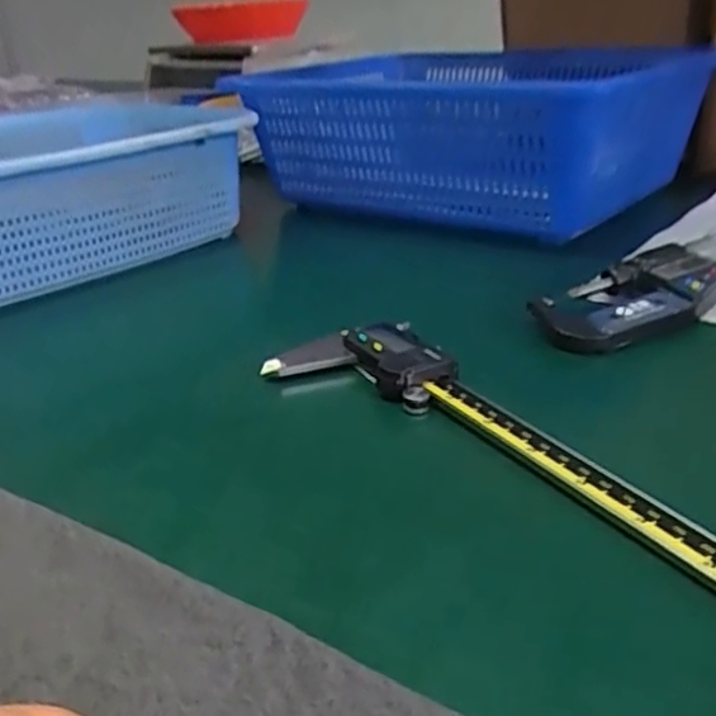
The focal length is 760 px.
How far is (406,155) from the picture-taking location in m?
0.533

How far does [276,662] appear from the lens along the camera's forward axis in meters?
0.191

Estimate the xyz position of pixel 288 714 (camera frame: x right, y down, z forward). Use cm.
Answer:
(-1.7, 8.5, 17.8)

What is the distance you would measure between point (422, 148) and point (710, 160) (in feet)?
0.984

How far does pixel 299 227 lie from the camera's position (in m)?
0.633

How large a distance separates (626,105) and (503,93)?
73mm

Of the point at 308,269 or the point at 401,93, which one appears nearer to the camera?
the point at 401,93

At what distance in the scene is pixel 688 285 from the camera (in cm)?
38.1

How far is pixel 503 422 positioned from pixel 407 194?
30.7 cm

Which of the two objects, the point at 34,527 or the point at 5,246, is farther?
the point at 5,246

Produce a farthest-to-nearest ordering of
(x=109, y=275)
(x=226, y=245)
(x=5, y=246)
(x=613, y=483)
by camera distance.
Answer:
(x=226, y=245)
(x=109, y=275)
(x=5, y=246)
(x=613, y=483)

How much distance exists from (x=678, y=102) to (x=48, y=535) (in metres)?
0.477

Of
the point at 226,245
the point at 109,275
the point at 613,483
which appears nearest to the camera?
the point at 613,483

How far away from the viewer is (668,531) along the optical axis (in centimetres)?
22.9

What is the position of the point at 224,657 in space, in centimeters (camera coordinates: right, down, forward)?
(-3.4, 7.7, 19.5)

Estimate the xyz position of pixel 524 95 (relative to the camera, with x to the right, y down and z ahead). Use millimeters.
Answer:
(96, -152, 438)

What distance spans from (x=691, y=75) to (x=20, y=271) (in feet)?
1.514

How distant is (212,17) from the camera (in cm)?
94.0

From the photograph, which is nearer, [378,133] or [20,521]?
[20,521]

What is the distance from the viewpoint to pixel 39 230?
1.512 feet

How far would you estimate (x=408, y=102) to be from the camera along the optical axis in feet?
1.559

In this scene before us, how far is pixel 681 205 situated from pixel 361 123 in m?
0.243

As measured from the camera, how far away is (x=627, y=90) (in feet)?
1.399
